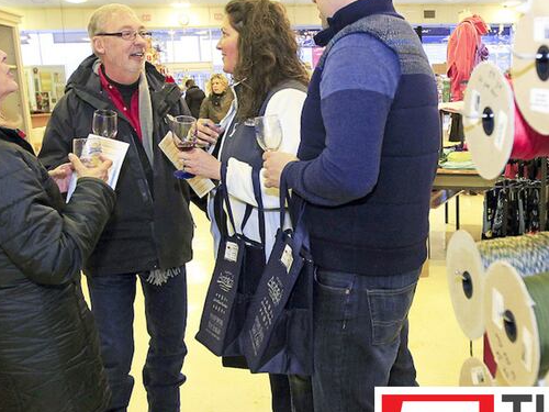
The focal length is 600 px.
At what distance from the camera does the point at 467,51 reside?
586 cm

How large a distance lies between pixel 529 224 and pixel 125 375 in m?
2.70

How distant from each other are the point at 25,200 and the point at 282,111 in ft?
2.40

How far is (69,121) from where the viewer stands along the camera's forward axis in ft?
7.19

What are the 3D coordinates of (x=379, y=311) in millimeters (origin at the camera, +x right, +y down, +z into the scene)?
(261, 262, 1460)

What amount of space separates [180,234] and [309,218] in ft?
2.92

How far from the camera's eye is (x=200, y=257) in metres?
5.21

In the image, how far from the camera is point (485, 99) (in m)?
0.83

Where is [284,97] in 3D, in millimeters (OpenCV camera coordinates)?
(32, -322, 1779)

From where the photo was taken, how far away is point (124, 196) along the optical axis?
7.27 ft

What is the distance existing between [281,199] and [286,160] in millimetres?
102

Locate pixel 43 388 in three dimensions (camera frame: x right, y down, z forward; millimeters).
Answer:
(-586, 465, 1562)

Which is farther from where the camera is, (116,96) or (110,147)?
(116,96)

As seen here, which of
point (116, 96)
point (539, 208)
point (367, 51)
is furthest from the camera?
point (539, 208)

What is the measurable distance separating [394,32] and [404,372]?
3.84 ft

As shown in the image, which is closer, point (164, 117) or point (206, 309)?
point (206, 309)

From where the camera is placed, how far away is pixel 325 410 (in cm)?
152

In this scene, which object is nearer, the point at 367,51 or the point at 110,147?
the point at 367,51

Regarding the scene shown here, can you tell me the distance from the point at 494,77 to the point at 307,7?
16480 mm

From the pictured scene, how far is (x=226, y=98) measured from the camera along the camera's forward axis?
427 cm

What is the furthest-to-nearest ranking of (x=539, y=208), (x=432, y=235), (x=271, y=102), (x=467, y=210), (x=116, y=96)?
(x=467, y=210) → (x=432, y=235) → (x=539, y=208) → (x=116, y=96) → (x=271, y=102)

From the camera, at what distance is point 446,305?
3822 millimetres

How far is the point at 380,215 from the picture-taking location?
1431 millimetres
